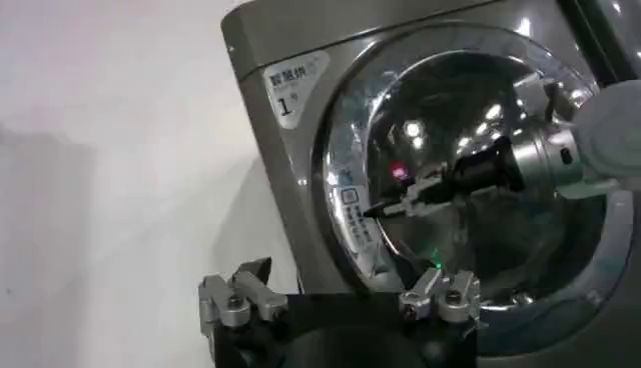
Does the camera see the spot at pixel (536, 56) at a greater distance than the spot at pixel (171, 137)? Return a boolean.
False
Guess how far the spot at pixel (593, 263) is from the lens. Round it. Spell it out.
Fifty-eight centimetres
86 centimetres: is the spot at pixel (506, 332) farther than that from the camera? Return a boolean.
False
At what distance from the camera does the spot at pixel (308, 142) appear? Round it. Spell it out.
Fifty-eight centimetres
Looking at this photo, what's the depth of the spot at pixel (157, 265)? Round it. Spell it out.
One hundred ten centimetres
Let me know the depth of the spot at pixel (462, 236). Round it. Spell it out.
Sixty centimetres
